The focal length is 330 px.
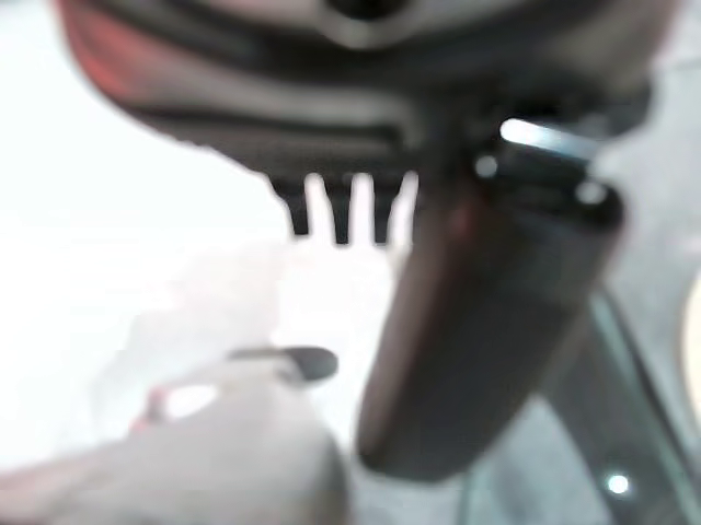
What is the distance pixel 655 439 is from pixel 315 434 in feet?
0.661

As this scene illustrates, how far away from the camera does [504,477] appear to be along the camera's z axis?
18.9cm

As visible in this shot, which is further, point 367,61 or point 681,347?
point 681,347

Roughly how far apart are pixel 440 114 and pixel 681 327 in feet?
0.766

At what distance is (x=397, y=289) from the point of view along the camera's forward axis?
64 mm

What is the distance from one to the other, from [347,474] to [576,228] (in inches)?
3.39

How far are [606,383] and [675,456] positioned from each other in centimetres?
5.4

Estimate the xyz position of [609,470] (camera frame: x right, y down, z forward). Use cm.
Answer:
(13.5, 10.8, 18.4)

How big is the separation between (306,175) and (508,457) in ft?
0.638

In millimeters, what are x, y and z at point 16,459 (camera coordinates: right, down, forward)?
(-465, 246, 433)

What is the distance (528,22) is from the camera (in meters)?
0.041

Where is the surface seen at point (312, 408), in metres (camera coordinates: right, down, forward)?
(-0.018, 0.044, 0.109)

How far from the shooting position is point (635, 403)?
18.7cm

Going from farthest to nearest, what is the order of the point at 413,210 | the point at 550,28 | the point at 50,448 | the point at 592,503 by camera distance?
the point at 50,448 > the point at 592,503 > the point at 413,210 > the point at 550,28

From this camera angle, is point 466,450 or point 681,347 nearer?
point 466,450

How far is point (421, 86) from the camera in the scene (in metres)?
0.046

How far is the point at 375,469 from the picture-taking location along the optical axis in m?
0.082

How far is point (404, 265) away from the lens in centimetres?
6.3

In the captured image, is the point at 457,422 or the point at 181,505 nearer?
the point at 181,505

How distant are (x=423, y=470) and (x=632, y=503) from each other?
0.186 metres

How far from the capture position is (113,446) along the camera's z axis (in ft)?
0.166

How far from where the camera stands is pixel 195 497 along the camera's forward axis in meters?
0.060

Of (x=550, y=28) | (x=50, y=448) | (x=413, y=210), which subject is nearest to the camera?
(x=550, y=28)
